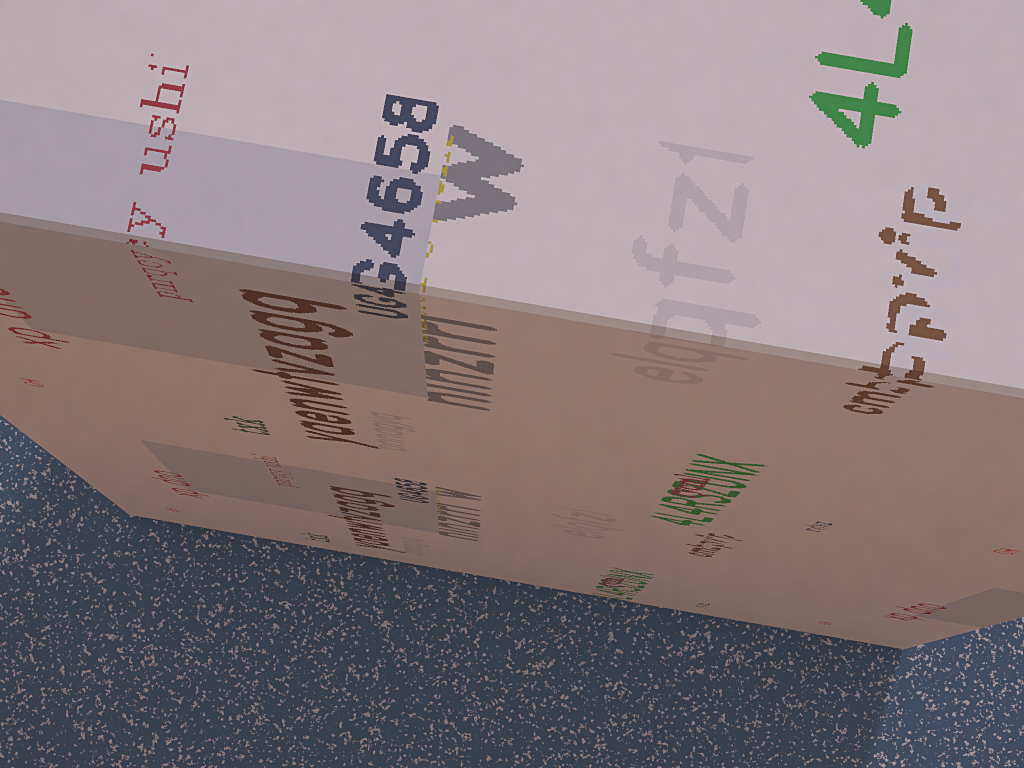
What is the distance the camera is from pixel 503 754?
18.98 inches

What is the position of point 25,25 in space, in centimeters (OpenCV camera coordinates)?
(-5.2, -3.8, 21.0)

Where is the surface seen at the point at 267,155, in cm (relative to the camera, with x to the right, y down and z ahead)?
(-2.6, -2.4, 20.8)

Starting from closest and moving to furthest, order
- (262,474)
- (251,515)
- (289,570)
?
(262,474) < (251,515) < (289,570)

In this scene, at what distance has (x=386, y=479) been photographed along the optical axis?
1.144 ft

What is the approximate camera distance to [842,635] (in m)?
0.48

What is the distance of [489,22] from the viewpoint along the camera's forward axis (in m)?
0.21

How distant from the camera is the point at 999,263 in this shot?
208 millimetres

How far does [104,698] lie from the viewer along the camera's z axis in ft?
1.58

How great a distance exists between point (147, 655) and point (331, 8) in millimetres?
301

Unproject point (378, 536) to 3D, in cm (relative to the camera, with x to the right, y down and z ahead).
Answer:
(-3.0, 3.4, 44.1)

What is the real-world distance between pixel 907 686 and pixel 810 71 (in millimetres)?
304

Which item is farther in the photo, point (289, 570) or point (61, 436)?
point (289, 570)

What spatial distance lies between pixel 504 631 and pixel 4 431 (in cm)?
13.5

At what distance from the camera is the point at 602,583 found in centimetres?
45.8

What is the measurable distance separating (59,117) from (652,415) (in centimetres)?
8.4

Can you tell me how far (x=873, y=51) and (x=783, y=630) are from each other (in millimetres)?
295

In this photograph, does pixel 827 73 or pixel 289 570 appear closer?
pixel 827 73

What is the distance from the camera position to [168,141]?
8.19 inches

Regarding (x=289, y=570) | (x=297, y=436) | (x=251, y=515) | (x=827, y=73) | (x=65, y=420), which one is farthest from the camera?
(x=289, y=570)

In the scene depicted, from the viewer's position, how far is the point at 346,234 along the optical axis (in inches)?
8.13

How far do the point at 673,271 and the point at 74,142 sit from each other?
64 mm

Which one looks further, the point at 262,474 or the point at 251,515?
the point at 251,515
